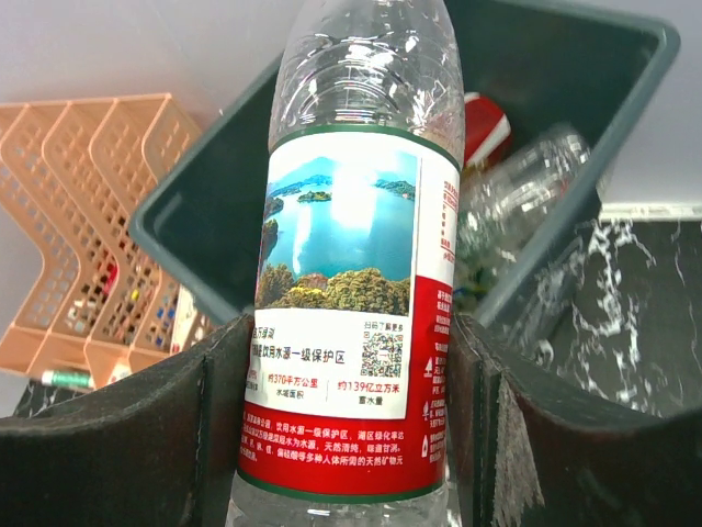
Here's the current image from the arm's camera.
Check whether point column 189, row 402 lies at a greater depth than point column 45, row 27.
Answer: Nope
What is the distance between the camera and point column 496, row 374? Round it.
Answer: Point column 496, row 374 lies at roughly 0.09 m from the camera.
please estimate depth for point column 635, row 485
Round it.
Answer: The range from the camera to point column 635, row 485 is 0.05 m.
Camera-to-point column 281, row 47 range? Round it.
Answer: The camera's distance to point column 281, row 47 comes out to 0.53 m.
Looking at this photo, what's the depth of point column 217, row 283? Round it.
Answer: The camera's distance to point column 217, row 283 comes out to 0.43 m.
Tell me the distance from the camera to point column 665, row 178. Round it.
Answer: Point column 665, row 178 sits 0.56 m from the camera.
